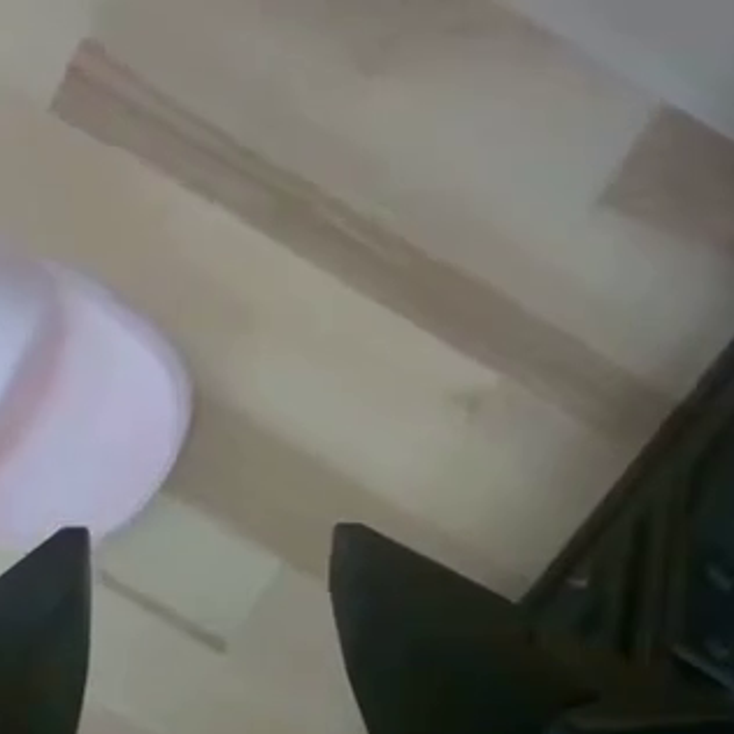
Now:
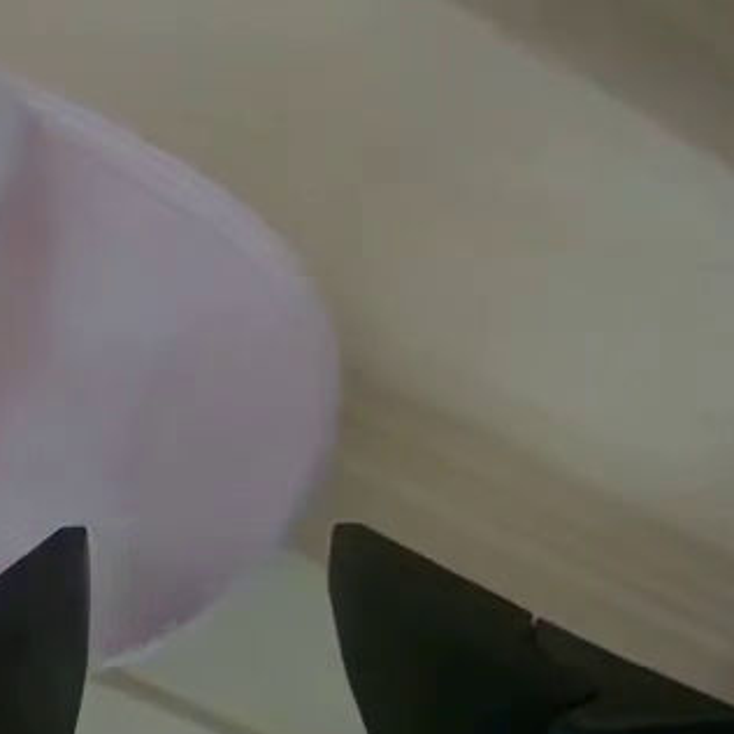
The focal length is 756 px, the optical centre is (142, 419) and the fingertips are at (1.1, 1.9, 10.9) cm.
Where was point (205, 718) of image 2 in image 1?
[129, 593]
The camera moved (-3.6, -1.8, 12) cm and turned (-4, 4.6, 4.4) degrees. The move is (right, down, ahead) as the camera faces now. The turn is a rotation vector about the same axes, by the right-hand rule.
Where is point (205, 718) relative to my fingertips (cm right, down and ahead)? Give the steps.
Same point in image 1: (129, 593)
Lens distortion: small
Corrected for the turn = (129, 593) rotated by (4, -4.6, -4.4) degrees = (80, 542)
Parallax in y = 542 − 718 = -176 px
Pixels from centre = 542 − 419 = 123 px
Depth = (focal length × move down − pixels from centre × move ahead) ÷ parallax = (756 × (-1.8) − 123 × 12) ÷ (-176) = (-1360.8 − 1476) ÷ (-176) = -2836.8 ÷ (-176) = 16.1 cm
Right of the camera = (x − centre x) × depth ÷ focal length = (205 − 142) × 16.1 ÷ 756 = 1.3 cm
Down from the camera = (y − centre y) × depth ÷ focal length = (718 − 419) × 16.1 ÷ 756 = 6.4 cm
From the fingertips = (right, down, depth) − fingertips = (1.3, 6.4, 16.1) − (1.1, 1.9, 10.9) = (0.2, 4.5, 5.2) cm
Would closing now pinch that exact spot? no
